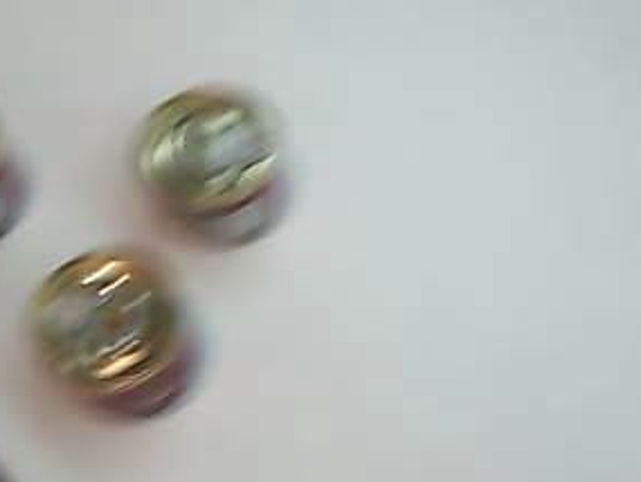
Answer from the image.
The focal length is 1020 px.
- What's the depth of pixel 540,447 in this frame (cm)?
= 36.1
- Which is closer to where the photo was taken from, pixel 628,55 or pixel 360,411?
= pixel 360,411
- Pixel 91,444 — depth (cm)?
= 36.7
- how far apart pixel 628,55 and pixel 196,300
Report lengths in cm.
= 20.8
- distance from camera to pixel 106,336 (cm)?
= 34.5
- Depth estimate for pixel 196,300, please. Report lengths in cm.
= 39.2
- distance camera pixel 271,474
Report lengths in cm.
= 36.0
